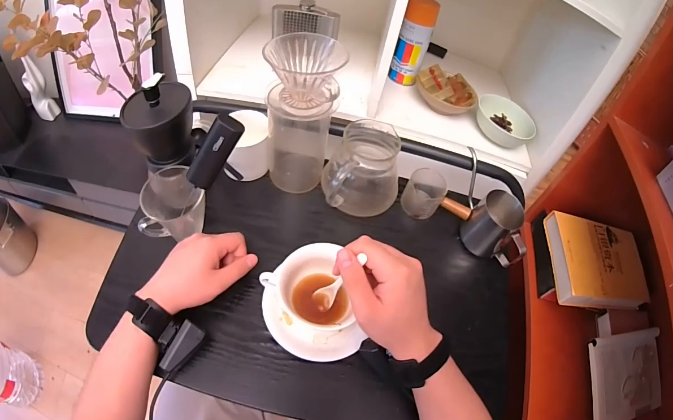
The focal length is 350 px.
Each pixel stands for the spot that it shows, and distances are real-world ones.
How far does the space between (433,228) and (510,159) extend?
0.25 meters

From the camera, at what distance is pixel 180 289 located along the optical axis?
34.6cm

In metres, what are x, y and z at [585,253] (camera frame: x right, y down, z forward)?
(0.459, 0.069, 0.513)

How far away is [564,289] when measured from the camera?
19.26 inches

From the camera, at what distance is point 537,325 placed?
0.52 meters

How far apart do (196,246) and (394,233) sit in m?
0.28

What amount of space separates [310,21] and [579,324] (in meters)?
0.76

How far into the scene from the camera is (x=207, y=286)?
1.197ft

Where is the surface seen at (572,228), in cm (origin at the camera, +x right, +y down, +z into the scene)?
(43.8, 2.3, 53.7)

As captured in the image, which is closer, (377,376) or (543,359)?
(377,376)

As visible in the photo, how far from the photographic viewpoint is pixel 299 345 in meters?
0.38

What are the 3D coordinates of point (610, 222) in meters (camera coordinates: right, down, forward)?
(0.599, 0.010, 0.582)

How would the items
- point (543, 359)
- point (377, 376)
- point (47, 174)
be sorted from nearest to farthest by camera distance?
point (377, 376) < point (543, 359) < point (47, 174)

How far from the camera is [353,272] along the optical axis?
31.4 cm

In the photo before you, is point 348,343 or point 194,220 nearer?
point 348,343

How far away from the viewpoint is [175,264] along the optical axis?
364 mm

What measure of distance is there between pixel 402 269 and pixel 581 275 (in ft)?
1.35

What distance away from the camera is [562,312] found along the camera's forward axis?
53.3 centimetres

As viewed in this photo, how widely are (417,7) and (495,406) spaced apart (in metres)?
0.68

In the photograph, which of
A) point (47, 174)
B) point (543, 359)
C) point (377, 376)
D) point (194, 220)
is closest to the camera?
point (377, 376)

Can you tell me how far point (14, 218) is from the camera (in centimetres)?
87.1

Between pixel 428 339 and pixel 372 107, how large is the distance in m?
0.42
